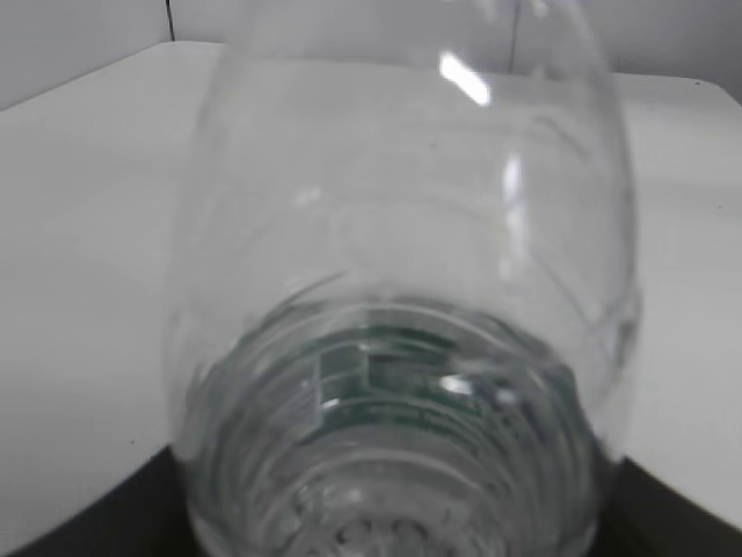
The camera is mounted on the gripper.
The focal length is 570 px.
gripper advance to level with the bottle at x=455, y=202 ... 7.9 inches.
